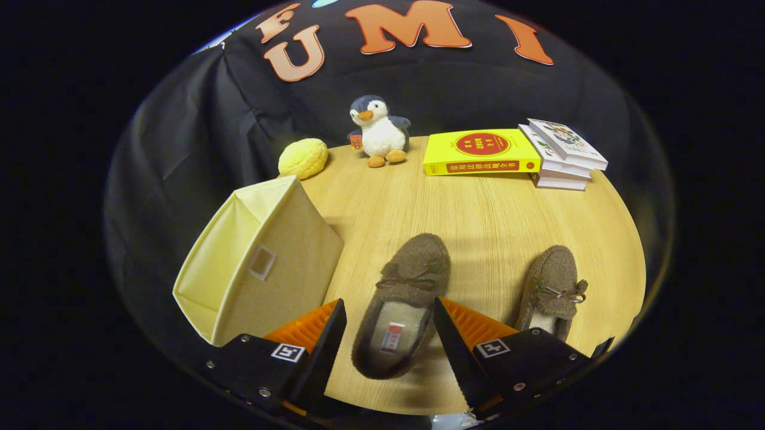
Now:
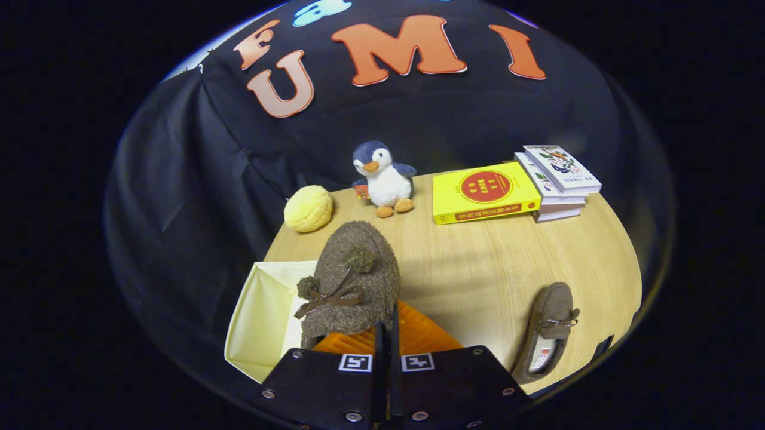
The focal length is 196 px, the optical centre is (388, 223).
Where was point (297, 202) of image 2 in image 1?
[292, 149]
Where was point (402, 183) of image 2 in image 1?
[396, 134]
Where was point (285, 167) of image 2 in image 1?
[290, 126]
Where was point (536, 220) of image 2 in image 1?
[536, 184]
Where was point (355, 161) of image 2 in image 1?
[351, 111]
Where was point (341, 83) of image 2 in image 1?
[350, 51]
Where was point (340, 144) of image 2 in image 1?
[345, 105]
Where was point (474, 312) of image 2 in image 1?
[455, 266]
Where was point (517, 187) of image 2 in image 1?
[516, 147]
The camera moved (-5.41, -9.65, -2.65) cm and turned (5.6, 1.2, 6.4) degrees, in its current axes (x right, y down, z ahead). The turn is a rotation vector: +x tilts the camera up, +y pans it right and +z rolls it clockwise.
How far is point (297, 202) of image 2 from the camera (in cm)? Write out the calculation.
In image 1: (292, 149)
Lens distortion: too large to triangulate
Estimated depth ≈ 56.0 cm
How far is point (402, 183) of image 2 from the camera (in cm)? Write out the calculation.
In image 1: (396, 134)
Lens distortion: too large to triangulate
Estimated depth ≈ 53.0 cm
